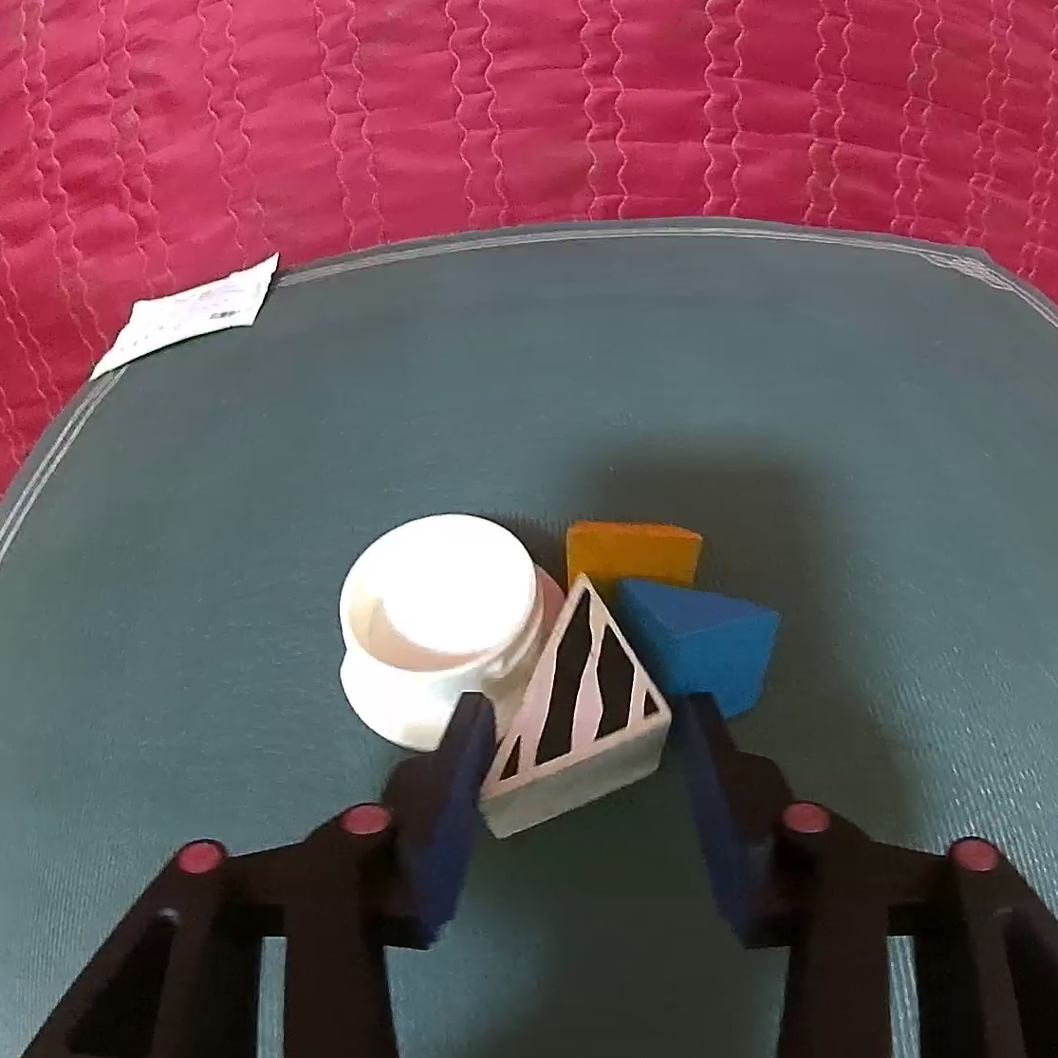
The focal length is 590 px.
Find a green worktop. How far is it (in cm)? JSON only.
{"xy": [920, 477], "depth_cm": 20.1}
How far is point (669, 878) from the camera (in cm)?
11.5
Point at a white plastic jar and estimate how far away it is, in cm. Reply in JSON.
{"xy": [436, 629], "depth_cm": 13.2}
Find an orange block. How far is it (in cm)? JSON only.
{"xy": [633, 553], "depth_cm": 12.9}
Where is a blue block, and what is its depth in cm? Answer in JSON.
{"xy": [702, 643], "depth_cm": 11.7}
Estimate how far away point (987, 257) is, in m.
0.416
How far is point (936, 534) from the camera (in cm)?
18.2
